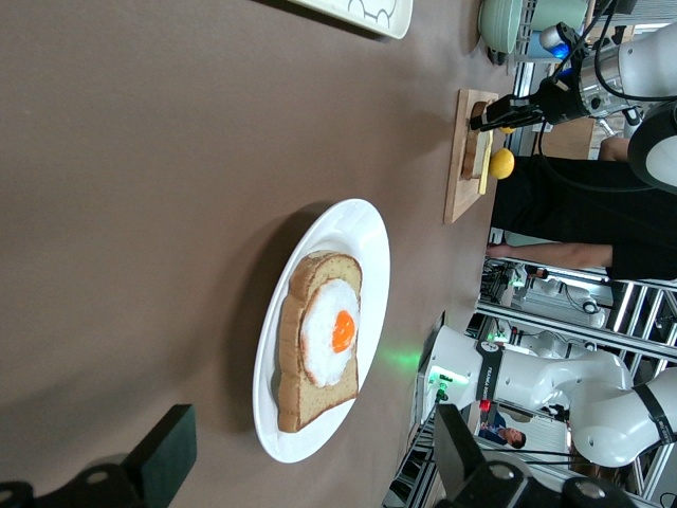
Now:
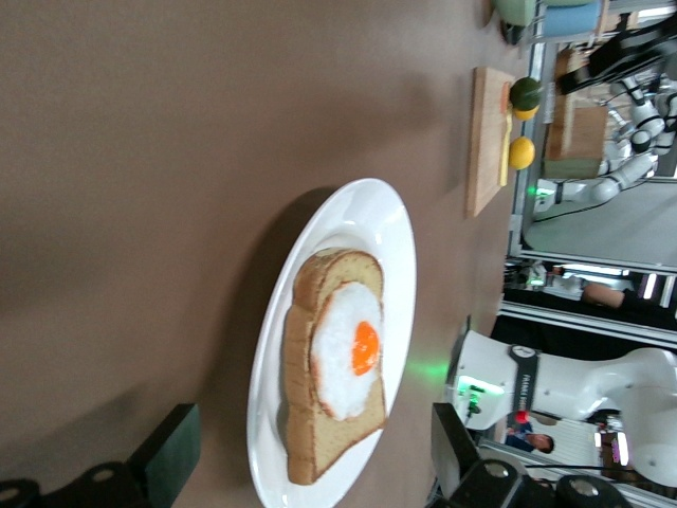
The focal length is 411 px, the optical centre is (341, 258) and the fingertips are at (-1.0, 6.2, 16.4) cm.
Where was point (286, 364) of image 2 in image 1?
[280, 340]
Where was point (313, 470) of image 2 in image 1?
[298, 422]
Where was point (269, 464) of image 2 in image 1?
[265, 414]
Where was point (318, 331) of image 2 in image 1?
[307, 316]
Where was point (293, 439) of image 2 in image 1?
[283, 398]
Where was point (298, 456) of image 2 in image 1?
[287, 411]
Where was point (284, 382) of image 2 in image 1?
[278, 354]
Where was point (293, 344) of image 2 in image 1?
[287, 325]
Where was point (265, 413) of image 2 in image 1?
[264, 376]
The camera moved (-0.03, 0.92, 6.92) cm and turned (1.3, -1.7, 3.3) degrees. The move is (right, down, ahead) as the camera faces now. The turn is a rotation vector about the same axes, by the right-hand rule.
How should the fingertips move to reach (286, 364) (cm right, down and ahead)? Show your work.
In image 1: (280, 340)
Lens distortion: small
Corrected for the turn = (280, 340) rotated by (-1.3, 1.7, -3.3) degrees = (297, 352)
Parallax in y = 352 - 364 = -12 px
Pixels from centre = 352 - 258 = 94 px
Depth = (focal length × move down - pixels from centre × move ahead) / parallax = (411 × 0.92 - 94 × 6.92) / (-12) = (378.12 - 650.48) / (-12) = -272.36 / (-12) = 22.7 cm
Right of the camera = (x - centre x) × depth / focal length = (286 - 341) × 22.7 / 411 = -3.0 cm
Down from the camera = (y - centre y) × depth / focal length = (364 - 258) × 22.7 / 411 = 5.9 cm
From the fingertips = (right, down, depth) - fingertips = (-3.0, 5.9, 22.7) - (-1.0, 6.2, 16.4) = (-2.0, -0.3, 6.3) cm
Would the fingertips close on that exact spot? no
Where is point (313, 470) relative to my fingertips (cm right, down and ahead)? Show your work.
In image 1: (298, 422)
Lens distortion: small
Corrected for the turn = (298, 422) rotated by (-1.3, 1.7, -3.3) degrees = (320, 434)
Parallax in y = 434 - 470 = -36 px
Pixels from centre = 434 - 258 = 176 px
Depth = (focal length × move down - pixels from centre × move ahead) / parallax = (411 × 0.92 - 176 × 6.92) / (-36) = (378.12 - 1217.92) / (-36) = -839.8 / (-36) = 23.3 cm
Right of the camera = (x - centre x) × depth / focal length = (313 - 341) × 23.3 / 411 = -1.6 cm
Down from the camera = (y - centre y) × depth / focal length = (470 - 258) × 23.3 / 411 = 12.0 cm
From the fingertips = (right, down, depth) - fingertips = (-1.6, 12.0, 23.3) - (-1.0, 6.2, 16.4) = (-0.6, 5.8, 6.9) cm
Would the fingertips close on that exact spot? no
